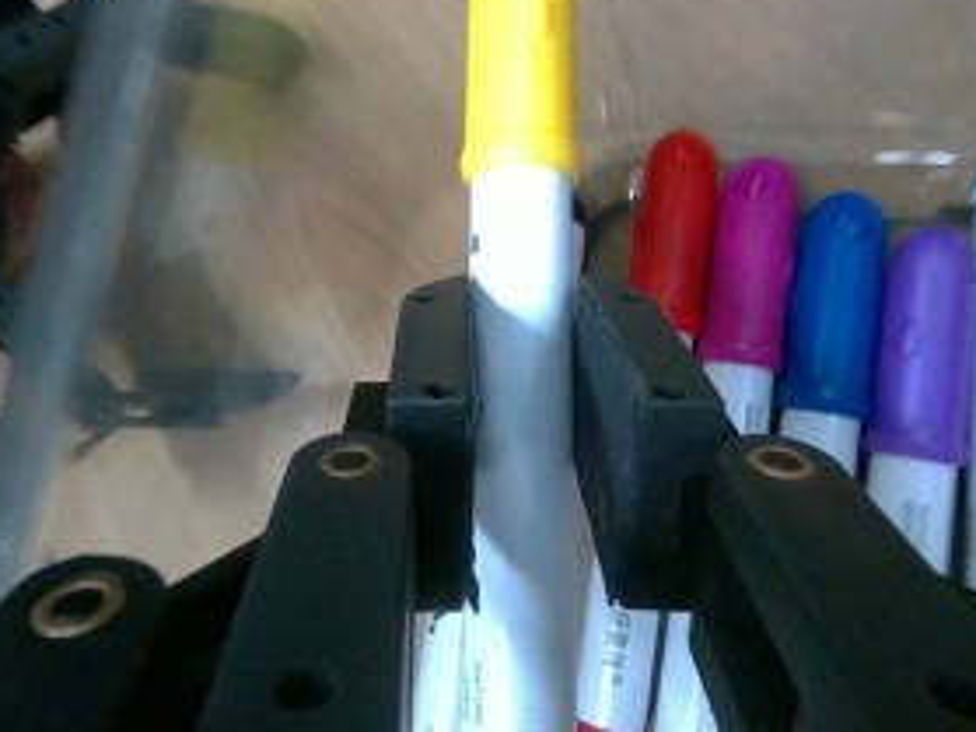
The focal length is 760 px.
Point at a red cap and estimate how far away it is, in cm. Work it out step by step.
Location: (680, 166)
Endpoints: (634, 226), (710, 235)
Span in the image = sqrt((710 - 634)**2 + (235 - 226)**2) = 77 px
Real span ~ 1.6 cm
Distance = focal length * real span / span in the image = 760 * 1.6 / 77 = 15.8 cm
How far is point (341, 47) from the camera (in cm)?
23.2
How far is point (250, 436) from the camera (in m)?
0.214
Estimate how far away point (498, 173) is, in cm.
11.0
